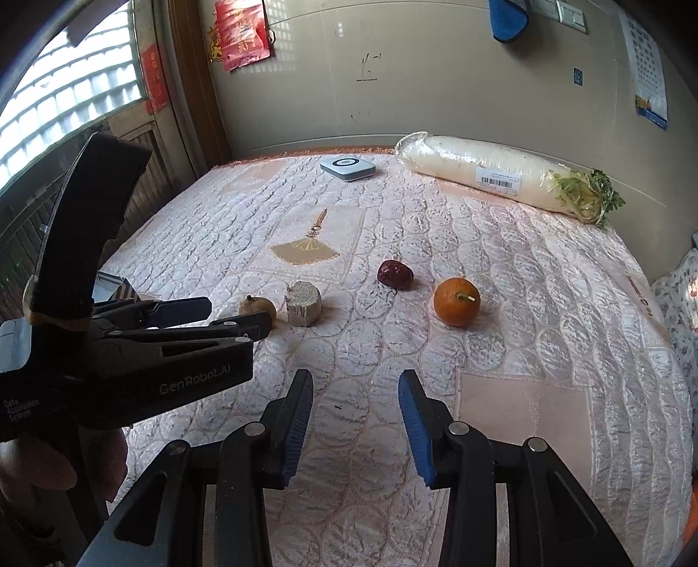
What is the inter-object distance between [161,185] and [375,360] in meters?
0.739

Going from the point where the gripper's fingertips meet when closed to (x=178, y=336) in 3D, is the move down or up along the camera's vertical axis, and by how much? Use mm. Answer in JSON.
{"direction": "up", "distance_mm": 24}

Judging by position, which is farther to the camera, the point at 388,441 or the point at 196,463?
the point at 388,441

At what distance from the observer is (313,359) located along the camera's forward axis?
0.576ft

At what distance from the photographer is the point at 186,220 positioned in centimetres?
36.4

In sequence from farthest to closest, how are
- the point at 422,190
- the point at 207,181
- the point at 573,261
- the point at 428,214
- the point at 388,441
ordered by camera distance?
the point at 207,181
the point at 422,190
the point at 428,214
the point at 573,261
the point at 388,441

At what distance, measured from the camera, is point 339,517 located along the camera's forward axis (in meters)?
0.108

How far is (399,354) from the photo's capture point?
0.171 meters

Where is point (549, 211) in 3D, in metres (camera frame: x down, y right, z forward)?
(-0.132, 0.267, 0.270)

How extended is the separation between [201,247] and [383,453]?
0.307 meters

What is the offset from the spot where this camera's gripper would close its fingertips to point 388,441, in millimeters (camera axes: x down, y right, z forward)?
(35, 20, 4)

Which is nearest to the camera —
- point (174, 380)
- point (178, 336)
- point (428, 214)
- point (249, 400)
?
point (174, 380)

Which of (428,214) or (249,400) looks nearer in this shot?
(249,400)

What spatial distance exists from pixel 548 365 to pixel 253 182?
49.2 cm

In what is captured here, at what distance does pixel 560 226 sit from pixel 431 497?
13.04 inches

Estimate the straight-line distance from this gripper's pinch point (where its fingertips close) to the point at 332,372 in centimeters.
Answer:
4.1

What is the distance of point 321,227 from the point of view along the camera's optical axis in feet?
0.930

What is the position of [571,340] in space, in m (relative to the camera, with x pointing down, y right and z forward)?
(0.023, 0.168, 0.153)

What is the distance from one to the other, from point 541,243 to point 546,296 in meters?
0.087

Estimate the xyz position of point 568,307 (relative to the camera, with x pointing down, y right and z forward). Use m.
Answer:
(-0.002, 0.184, 0.173)

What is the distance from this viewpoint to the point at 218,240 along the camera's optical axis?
0.298 meters

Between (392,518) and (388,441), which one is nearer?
(392,518)

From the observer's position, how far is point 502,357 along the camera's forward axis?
6.18 inches

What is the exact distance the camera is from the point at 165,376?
0.237 ft

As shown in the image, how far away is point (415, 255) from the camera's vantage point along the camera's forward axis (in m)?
0.235

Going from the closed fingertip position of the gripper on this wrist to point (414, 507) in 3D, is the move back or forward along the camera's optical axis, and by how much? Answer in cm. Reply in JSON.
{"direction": "back", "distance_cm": 2.2}
